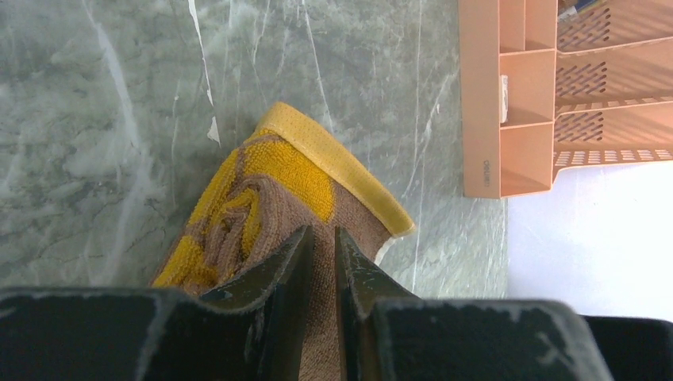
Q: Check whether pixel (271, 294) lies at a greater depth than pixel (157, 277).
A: no
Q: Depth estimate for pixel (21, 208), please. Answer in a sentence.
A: The depth is 3.8 inches.
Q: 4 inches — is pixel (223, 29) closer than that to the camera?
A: no
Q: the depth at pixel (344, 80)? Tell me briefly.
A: 8.5 inches or so.
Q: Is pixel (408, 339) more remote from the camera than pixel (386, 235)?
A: no
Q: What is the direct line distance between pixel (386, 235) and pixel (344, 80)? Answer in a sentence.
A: They're about 4.0 inches apart.
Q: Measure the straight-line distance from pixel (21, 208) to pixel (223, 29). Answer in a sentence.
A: The distance is about 3.9 inches.
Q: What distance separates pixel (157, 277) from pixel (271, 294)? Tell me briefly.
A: About 2.9 inches, straight-line.
